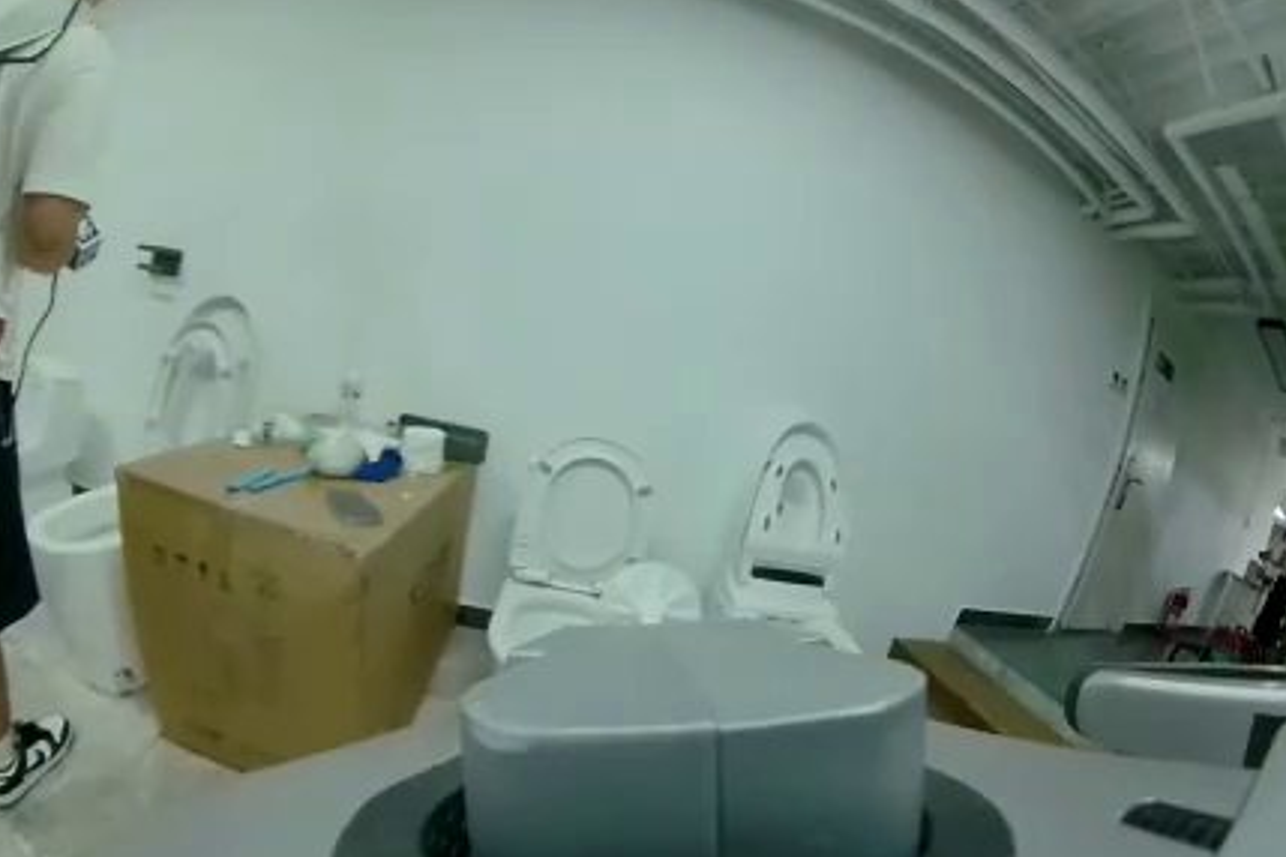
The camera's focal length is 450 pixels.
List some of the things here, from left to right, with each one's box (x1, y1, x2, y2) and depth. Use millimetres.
1. white toilet: [489, 440, 701, 665], 1200 mm
2. white toilet: [716, 423, 860, 653], 1474 mm
3. brown cardboard box: [890, 638, 1067, 746], 1487 mm

